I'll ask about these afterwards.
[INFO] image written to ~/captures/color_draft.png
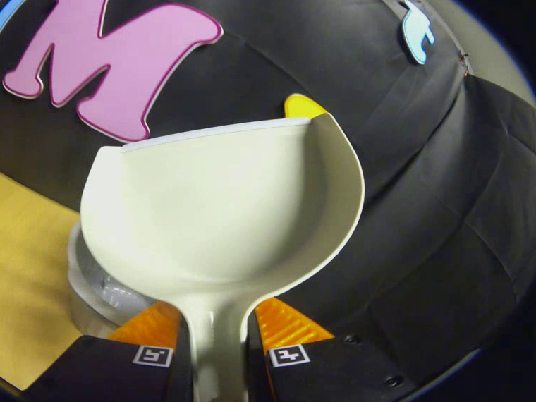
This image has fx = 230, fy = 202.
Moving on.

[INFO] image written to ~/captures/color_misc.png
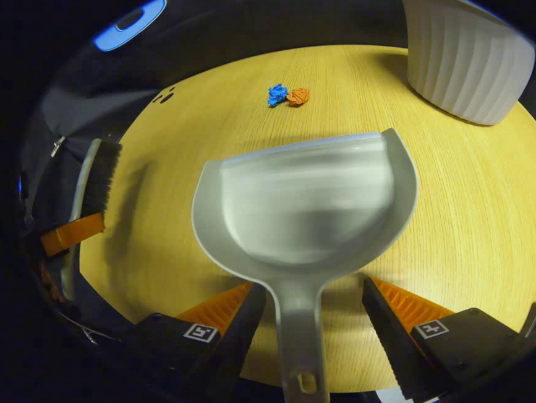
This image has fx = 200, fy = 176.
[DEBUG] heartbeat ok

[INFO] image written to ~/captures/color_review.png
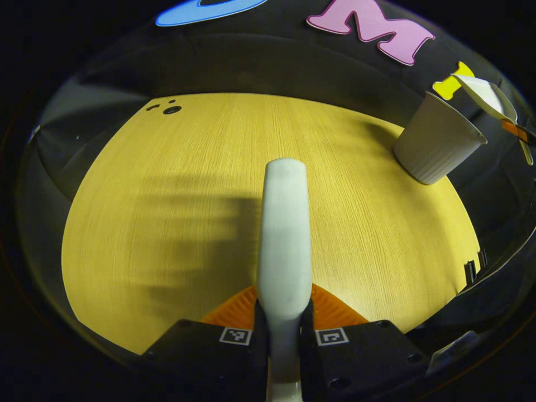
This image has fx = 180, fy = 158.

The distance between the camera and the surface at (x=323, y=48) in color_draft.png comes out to 29.0 centimeters.
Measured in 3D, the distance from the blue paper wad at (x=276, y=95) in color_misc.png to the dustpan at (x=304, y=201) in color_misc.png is 17.1 centimeters.
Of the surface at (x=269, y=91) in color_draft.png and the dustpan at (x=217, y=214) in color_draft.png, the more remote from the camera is the surface at (x=269, y=91) in color_draft.png.
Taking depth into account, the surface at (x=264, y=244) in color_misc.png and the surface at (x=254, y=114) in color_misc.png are 19.2 centimeters apart.
